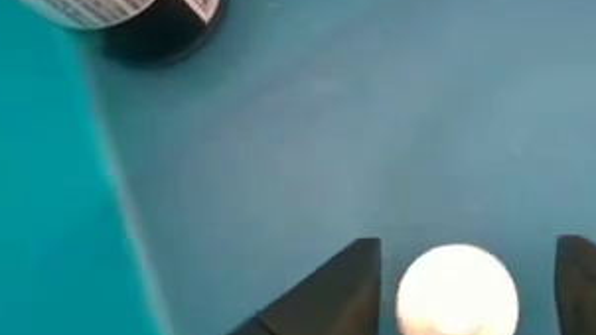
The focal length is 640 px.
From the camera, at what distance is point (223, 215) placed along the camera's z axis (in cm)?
13.9

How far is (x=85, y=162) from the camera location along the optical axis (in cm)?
14.8

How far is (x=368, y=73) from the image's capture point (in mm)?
137

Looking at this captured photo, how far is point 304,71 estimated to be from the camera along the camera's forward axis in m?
0.14

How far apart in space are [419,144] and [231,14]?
51 mm

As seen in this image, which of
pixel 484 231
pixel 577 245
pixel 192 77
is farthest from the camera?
pixel 192 77

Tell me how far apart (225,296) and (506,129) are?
0.07 meters

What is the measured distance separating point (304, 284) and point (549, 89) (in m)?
0.07

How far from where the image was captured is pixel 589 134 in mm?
123

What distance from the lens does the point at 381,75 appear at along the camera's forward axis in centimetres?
13.6

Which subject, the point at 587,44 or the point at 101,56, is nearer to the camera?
the point at 587,44

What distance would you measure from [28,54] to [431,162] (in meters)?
0.09

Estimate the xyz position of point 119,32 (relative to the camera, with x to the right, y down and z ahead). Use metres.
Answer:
(-0.034, -0.027, 0.134)

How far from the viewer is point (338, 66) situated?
0.455 feet

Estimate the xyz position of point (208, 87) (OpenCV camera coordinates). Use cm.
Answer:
(-1.9, -1.7, 14.5)

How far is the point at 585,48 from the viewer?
0.415 feet

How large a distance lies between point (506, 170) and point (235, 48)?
6.5 cm

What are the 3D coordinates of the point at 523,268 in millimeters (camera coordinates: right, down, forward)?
(45, 20, 122)

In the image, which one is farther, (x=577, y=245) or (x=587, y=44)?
(x=587, y=44)

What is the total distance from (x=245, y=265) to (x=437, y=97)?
5.3 centimetres

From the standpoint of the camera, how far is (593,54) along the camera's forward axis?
126 millimetres

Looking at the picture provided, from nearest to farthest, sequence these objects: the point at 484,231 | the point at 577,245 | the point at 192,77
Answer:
the point at 577,245 < the point at 484,231 < the point at 192,77

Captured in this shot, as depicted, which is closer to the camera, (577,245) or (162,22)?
(577,245)
